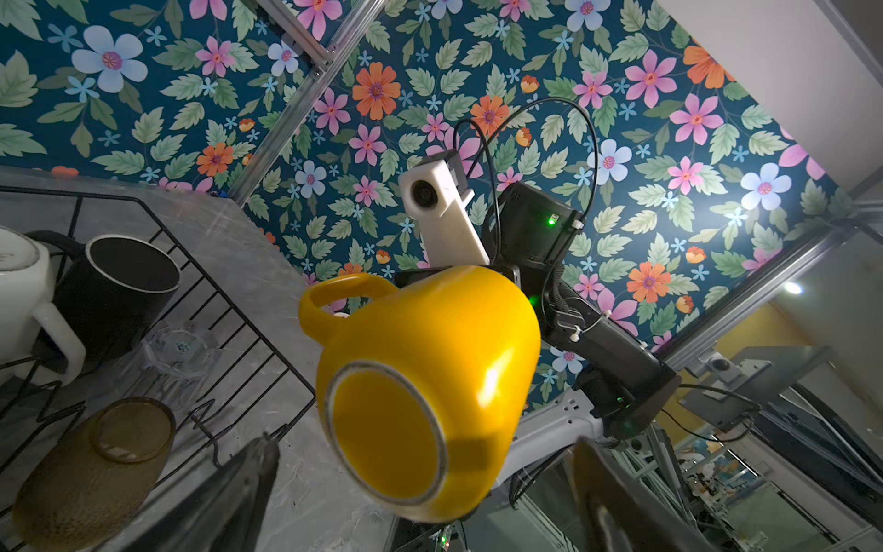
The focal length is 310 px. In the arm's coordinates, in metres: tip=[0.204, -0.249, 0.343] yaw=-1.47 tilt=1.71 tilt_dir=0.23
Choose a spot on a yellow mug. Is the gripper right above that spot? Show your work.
Yellow mug: at (421, 383)
Going straight down, the gripper lands: below the image
Offset right in the image ~ -0.012 m
Offset up in the image ~ 0.009 m
Image right, in the arm's axes = (cos(yaw), sin(yaw)) = (cos(-1.47), sin(-1.47)) = (0.101, -0.995)
Image up, in the arm's axes = (-sin(yaw), cos(yaw)) = (0.995, 0.101)
Move = offset right * image right + offset up * image up = -0.012 * (0.101, -0.995) + 0.009 * (0.995, 0.101) = (0.008, 0.013) m
New position = tip + move = (0.204, -0.249) + (0.008, 0.013) = (0.212, -0.236) m
Distance to move = sqrt(0.008**2 + 0.013**2) = 0.015 m
Lined up (within 0.02 m)? 0.015 < 0.02, so yes
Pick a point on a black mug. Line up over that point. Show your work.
Black mug: at (119, 291)
Going straight down, the gripper lands: below the image
Offset right in the image ~ -0.200 m
Offset up in the image ~ 0.201 m
Image right, in the arm's axes = (cos(yaw), sin(yaw)) = (cos(-1.47), sin(-1.47)) = (0.101, -0.995)
Image up, in the arm's axes = (-sin(yaw), cos(yaw)) = (0.995, 0.101)
Move = offset right * image right + offset up * image up = -0.200 * (0.101, -0.995) + 0.201 * (0.995, 0.101) = (0.180, 0.219) m
New position = tip + move = (0.204, -0.249) + (0.180, 0.219) = (0.384, -0.030) m
Distance to move = sqrt(0.180**2 + 0.219**2) = 0.283 m
Lined up to begin with (within 0.02 m)? 0.283 >= 0.02, so no
